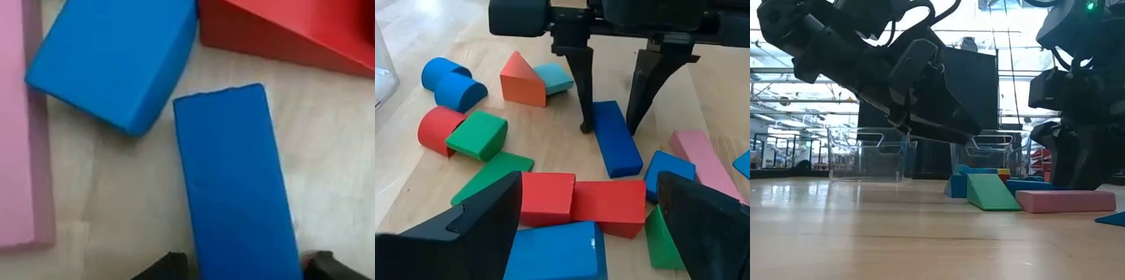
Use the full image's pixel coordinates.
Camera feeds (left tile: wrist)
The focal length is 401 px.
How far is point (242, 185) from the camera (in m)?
0.098
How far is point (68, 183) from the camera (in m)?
0.112
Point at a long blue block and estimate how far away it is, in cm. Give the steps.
Position in the image: (241, 225)
Opposite edges: (194, 243), (292, 226)
Apparent size = √((292 - 194)² + (243 - 226)²) = 99 px
Physical size ≈ 2.4 cm
Depth = focal length × physical size / apparent size = 401 × 2.4 / 99 = 9.7 cm
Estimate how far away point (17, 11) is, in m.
0.102
